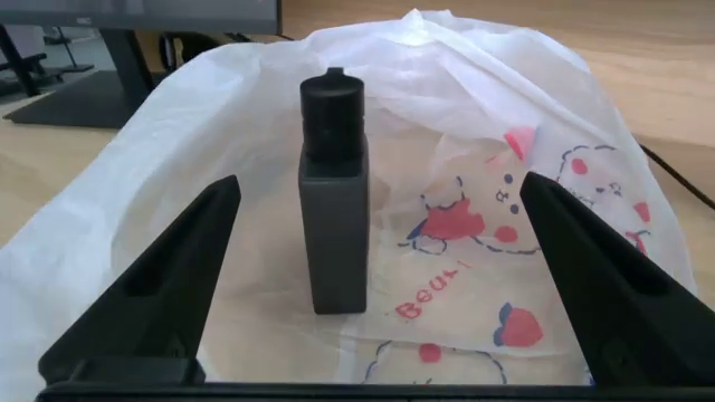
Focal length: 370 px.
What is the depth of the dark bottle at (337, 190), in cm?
16.9
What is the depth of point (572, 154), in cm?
22.9
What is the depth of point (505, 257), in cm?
25.0
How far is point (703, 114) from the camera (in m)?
0.366
